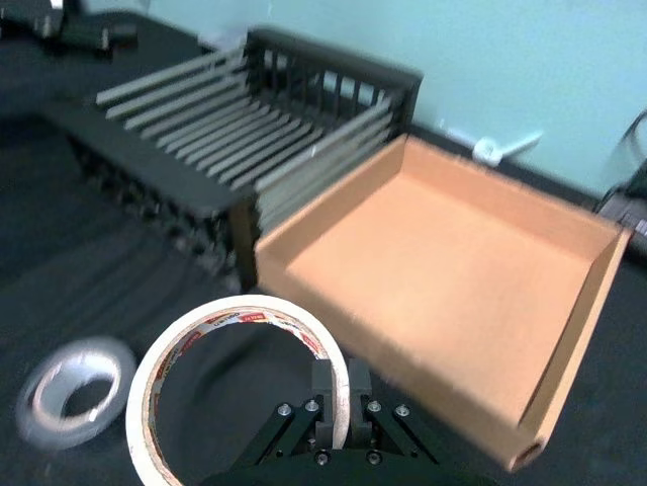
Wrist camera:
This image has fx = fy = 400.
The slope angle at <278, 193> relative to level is 87°.
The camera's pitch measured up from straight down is 46°.
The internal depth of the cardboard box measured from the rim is 38mm.
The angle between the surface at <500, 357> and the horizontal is 0°.
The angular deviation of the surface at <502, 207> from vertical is 2°.
